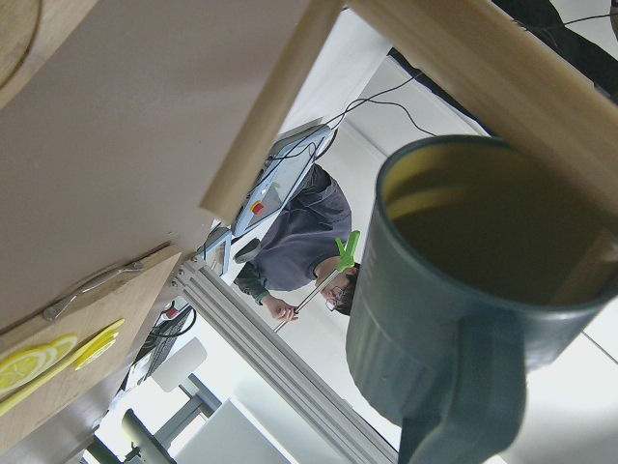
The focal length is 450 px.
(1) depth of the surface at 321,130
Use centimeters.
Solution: Roughly 102.9 centimeters.
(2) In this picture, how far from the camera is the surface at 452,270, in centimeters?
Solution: The depth is 18.2 centimeters.
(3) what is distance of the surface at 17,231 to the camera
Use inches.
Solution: 12.2 inches or so.
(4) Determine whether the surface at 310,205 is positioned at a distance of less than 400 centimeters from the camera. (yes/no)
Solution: yes
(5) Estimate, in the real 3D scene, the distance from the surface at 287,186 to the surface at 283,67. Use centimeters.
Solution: Estimated: 101.7 centimeters.
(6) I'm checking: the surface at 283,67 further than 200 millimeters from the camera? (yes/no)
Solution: no
